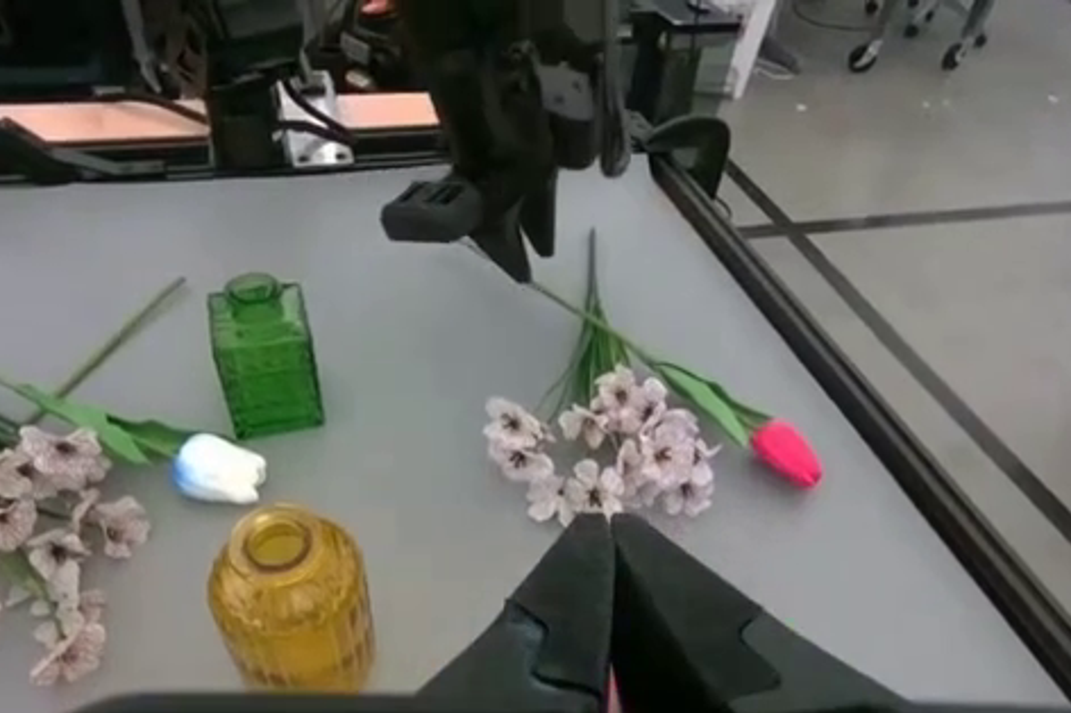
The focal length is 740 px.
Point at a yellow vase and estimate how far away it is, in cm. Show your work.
Location: (284, 582)
Endpoints: (209, 598), (366, 598)
Apparent size = 366 - 209 = 157 px
Physical size ≈ 5.8 cm
Depth = focal length * physical size / apparent size = 740 * 5.8 / 157 = 27.3 cm
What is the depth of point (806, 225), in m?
2.347
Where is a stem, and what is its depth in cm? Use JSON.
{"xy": [103, 353], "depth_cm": 45.8}
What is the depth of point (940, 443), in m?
1.722
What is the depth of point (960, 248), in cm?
235.5
